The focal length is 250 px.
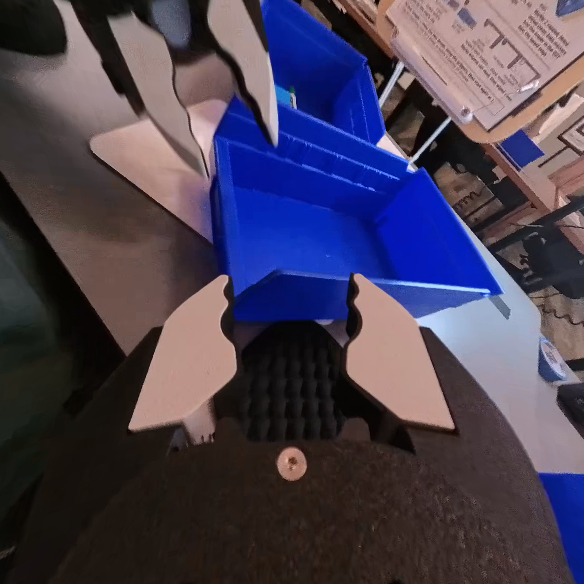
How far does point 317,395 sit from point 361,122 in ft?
1.411

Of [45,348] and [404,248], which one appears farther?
[404,248]

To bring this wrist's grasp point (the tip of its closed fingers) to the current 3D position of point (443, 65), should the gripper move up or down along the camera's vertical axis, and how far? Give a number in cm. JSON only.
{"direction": "up", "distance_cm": 38.1}

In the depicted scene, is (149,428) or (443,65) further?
(443,65)

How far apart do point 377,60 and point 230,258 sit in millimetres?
2168

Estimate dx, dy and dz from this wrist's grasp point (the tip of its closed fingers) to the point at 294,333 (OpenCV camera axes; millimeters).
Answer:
(3, 49, 97)

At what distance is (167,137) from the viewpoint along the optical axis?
170mm

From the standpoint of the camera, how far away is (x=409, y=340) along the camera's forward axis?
0.277 ft

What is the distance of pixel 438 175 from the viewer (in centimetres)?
291.2

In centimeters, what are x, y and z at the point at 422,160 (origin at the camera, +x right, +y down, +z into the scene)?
(107.4, -108.7, 202.0)

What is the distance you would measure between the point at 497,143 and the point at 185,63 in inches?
74.16

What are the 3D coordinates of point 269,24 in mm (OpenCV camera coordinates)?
(-41, -493, 451)

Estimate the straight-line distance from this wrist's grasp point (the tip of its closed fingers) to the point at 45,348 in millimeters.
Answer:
188

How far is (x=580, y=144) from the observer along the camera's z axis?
75.85 inches

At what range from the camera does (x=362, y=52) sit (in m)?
1.549

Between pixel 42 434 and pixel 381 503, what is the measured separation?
262 mm

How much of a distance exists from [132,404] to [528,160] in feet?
6.730

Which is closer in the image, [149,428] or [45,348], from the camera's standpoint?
[149,428]

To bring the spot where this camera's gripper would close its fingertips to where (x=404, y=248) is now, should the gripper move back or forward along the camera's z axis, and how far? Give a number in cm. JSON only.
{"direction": "forward", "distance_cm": 21.6}

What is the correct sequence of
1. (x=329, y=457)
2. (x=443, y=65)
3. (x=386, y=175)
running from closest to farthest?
(x=329, y=457) → (x=386, y=175) → (x=443, y=65)

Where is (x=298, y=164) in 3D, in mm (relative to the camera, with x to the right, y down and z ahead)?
(8, -156, 298)

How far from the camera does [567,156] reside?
7.124 ft

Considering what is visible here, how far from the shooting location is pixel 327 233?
0.340 meters

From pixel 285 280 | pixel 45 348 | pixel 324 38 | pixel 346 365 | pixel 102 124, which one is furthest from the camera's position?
pixel 324 38

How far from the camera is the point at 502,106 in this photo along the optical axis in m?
0.401

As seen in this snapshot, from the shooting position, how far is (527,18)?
364mm

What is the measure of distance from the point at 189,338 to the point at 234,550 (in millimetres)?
59
